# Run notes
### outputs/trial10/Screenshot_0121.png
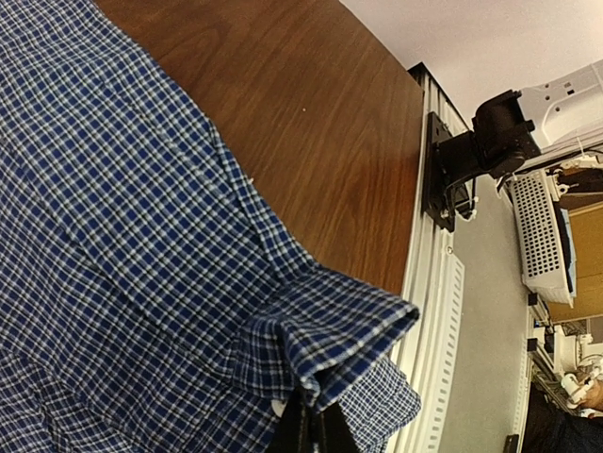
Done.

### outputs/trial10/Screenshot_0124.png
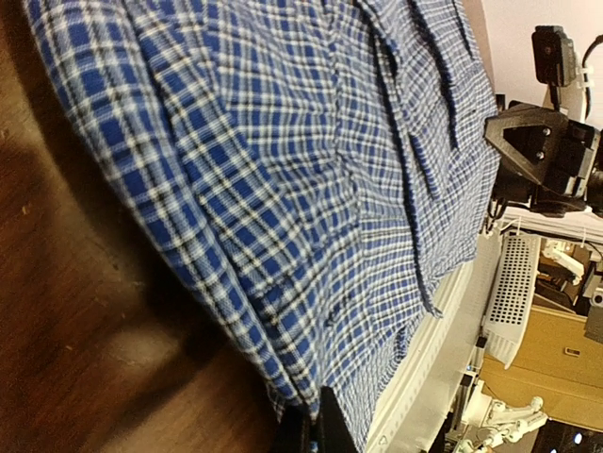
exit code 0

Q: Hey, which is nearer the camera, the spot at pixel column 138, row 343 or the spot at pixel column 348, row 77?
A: the spot at pixel column 138, row 343
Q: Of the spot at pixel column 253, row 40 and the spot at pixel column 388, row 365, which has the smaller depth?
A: the spot at pixel column 253, row 40
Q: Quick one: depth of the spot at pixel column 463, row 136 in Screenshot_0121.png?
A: 14.7 in
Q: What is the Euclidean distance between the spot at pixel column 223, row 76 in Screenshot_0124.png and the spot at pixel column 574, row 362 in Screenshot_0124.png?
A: 122.7 in
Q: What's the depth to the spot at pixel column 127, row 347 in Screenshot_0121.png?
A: 5.3 in
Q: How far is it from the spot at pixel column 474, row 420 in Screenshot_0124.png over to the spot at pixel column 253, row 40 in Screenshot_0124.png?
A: 43.1 in
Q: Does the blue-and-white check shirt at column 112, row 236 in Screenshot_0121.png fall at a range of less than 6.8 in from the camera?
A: yes
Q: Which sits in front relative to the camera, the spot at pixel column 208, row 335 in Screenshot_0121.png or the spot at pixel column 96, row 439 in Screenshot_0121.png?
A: the spot at pixel column 96, row 439 in Screenshot_0121.png
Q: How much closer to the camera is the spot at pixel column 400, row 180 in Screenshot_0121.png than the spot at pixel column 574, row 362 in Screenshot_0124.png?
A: 61.0 in
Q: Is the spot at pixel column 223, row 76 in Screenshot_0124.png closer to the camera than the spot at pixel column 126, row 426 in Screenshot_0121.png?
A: yes
